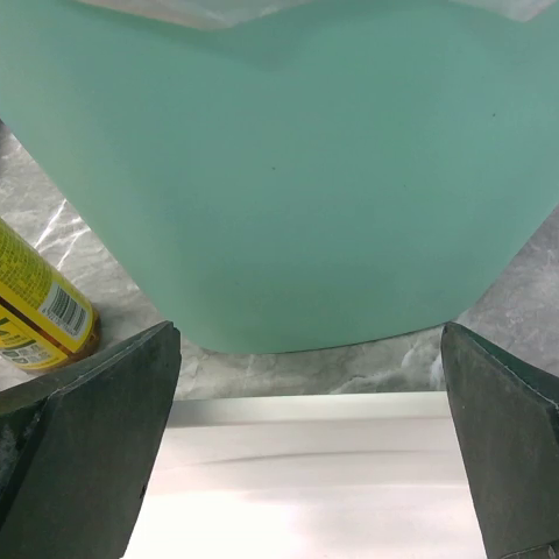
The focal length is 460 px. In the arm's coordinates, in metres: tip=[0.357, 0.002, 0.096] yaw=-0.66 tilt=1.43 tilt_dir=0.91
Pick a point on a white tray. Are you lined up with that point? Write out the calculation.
White tray: at (292, 476)
Where the gripper would land if it went straight down: (317, 408)
Offset right in the image ≈ -0.009 m
Offset up in the image ≈ -0.034 m
Image right, in the arm's axes = (cos(yaw), sin(yaw)) = (cos(-0.66), sin(-0.66)) = (0.790, -0.613)
Image up, in the arm's axes = (-sin(yaw), cos(yaw)) = (0.613, 0.790)
Move = offset right × image right + offset up × image up = -0.009 × (0.790, -0.613) + (-0.034) × (0.613, 0.790) = (-0.028, -0.021) m
Goal = tip + move = (0.357, 0.002) + (-0.028, -0.021) = (0.329, -0.019) m
Distance to move = √((-0.028)² + (-0.021)²) = 0.035 m
Lined up (within 0.02 m)? 0.035 ≥ 0.02, so no
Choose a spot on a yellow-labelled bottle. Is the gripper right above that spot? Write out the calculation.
Yellow-labelled bottle: at (8, 299)
Where the gripper would land if it went straight down: (317, 408)
Offset right in the image ≈ -0.117 m
Offset up in the image ≈ 0.020 m
Image right, in the arm's axes = (cos(yaw), sin(yaw)) = (cos(-0.66), sin(-0.66)) = (0.790, -0.613)
Image up, in the arm's axes = (-sin(yaw), cos(yaw)) = (0.613, 0.790)
Move = offset right × image right + offset up × image up = -0.117 × (0.790, -0.613) + 0.020 × (0.613, 0.790) = (-0.080, 0.088) m
Goal = tip + move = (0.357, 0.002) + (-0.080, 0.088) = (0.277, 0.090) m
Distance to move = √((-0.080)² + 0.088²) = 0.119 m
Lined up (within 0.02 m)? 0.119 ≥ 0.02, so no
